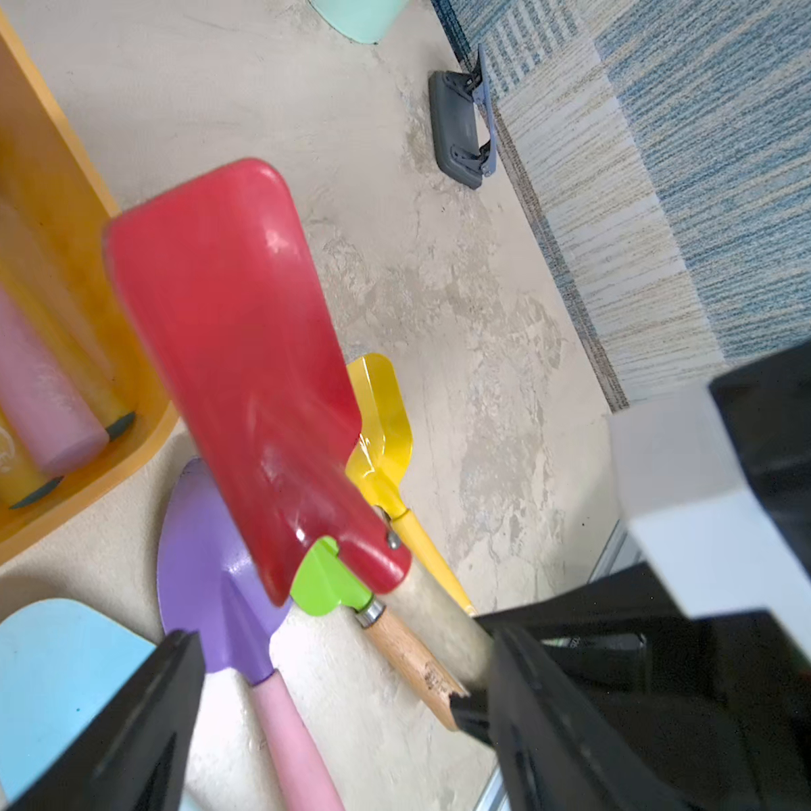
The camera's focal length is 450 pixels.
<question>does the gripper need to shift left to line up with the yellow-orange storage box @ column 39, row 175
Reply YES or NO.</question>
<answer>YES</answer>
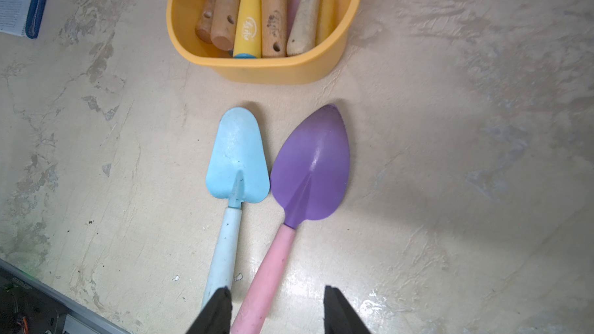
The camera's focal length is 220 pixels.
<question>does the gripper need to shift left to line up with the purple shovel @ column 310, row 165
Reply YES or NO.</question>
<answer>NO</answer>
